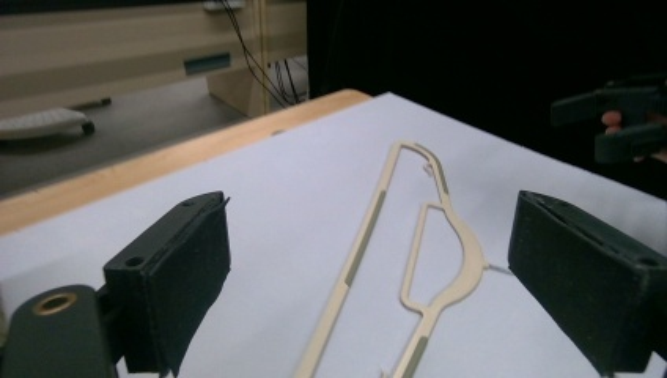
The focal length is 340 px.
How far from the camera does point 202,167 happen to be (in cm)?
43.7

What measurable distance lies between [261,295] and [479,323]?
0.18m

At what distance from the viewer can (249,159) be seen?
0.46 metres

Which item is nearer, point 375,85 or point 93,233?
point 93,233

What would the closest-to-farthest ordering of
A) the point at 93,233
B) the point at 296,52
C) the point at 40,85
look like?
the point at 93,233
the point at 40,85
the point at 296,52

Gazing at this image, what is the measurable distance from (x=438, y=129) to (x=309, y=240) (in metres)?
0.33

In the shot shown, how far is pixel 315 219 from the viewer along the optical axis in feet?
1.23

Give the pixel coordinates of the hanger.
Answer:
(471, 263)

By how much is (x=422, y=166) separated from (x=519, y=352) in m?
0.26

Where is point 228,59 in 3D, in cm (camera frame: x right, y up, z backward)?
(-46.8, 57.8, -151.2)

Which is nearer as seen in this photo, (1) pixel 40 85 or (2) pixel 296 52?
(1) pixel 40 85

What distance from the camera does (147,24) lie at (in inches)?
48.65

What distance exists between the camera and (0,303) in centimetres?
27.3

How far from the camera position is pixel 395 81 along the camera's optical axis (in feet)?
4.24

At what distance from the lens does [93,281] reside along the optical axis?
293 millimetres

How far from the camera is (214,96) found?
81.15 inches

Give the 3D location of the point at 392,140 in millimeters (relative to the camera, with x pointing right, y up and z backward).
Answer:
(90, 74, -525)

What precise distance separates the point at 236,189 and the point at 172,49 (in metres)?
1.20
